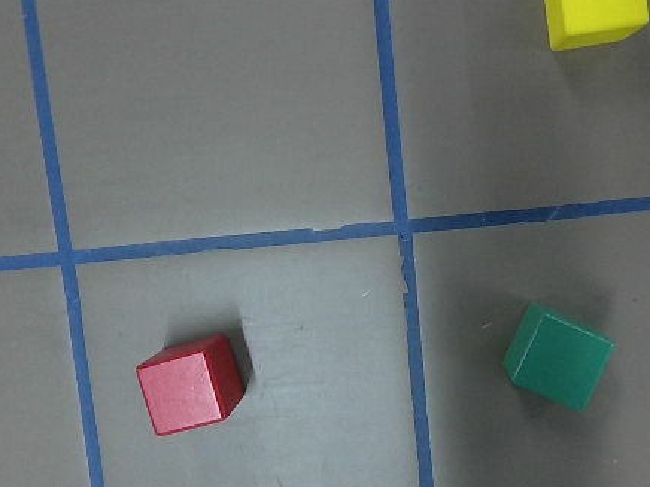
Looking through the camera, the red block is about 44.8 centimetres away.
To fit around the green cube, the fingers should spread 5.8 centimetres.
Edge to edge, the red block spans 6.4 centimetres.
From the viewpoint of this photo, the green cube is 43.3 centimetres away.
